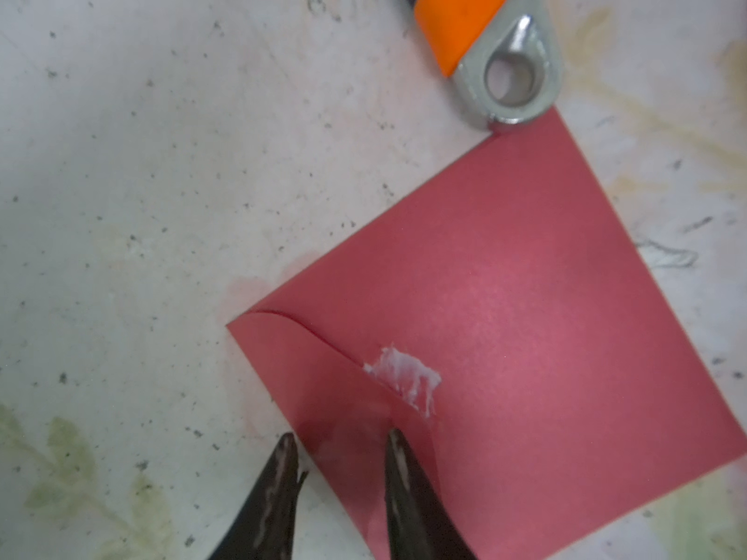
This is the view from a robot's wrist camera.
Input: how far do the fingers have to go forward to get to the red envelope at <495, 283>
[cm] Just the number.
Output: 1.5
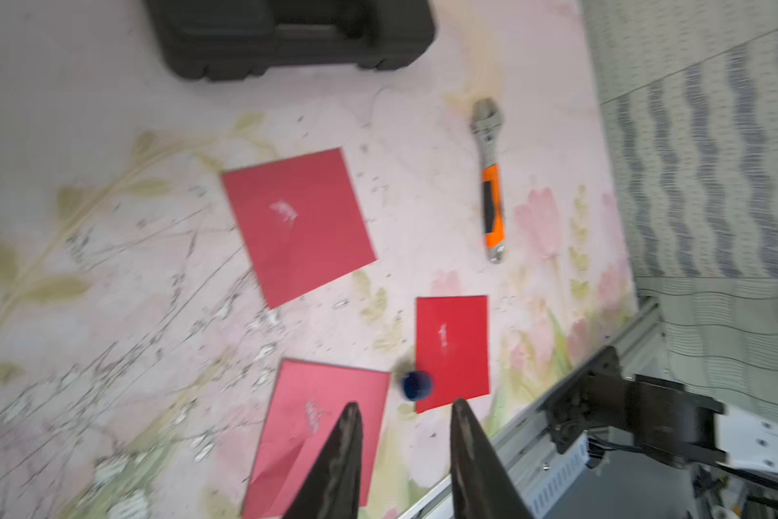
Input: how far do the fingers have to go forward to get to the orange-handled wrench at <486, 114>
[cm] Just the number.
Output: 38.3
